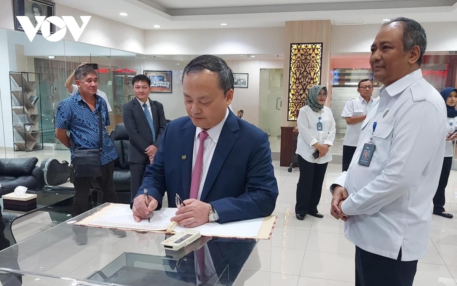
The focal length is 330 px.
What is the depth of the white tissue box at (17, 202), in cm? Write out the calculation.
Edge pixels: (2, 200), (36, 203)
Actual size ≈ 32.7 cm
Apparent size = √((36 - 2)² + (203 - 200)²) = 34 px
Distance from the camera = focal length × actual size / apparent size = 330 × 32.7 / 34 = 317.4 cm
